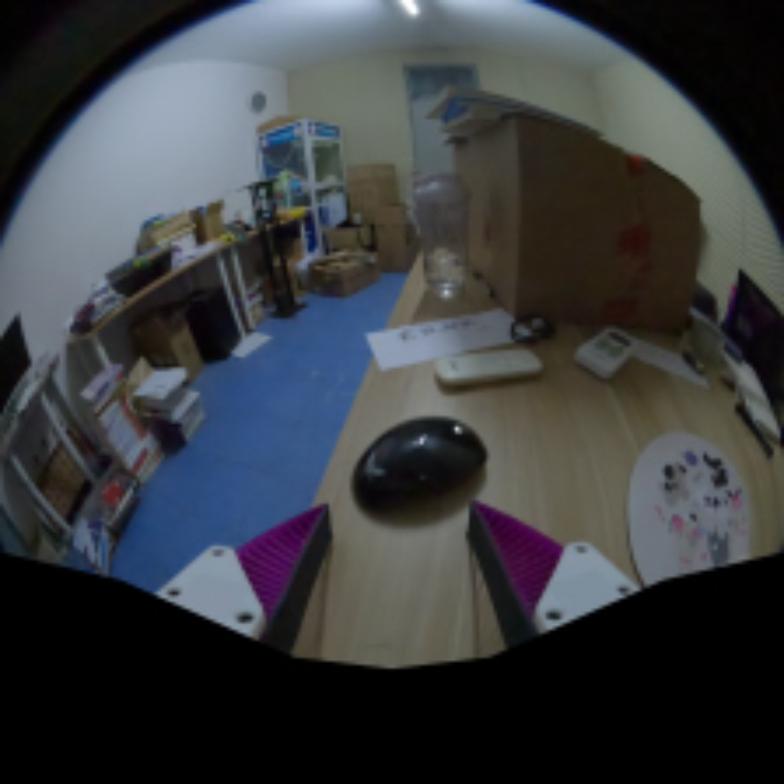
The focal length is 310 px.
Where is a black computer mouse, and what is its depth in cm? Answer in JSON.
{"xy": [421, 463], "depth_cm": 20.9}
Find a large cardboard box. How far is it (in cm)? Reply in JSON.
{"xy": [579, 211], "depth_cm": 30.1}
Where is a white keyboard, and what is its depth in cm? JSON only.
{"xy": [488, 365], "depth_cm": 32.0}
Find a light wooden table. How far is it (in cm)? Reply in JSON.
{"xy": [561, 439], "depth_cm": 24.6}
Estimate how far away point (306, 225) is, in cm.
272.0
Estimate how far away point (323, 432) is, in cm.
132.8
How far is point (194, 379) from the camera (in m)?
1.777
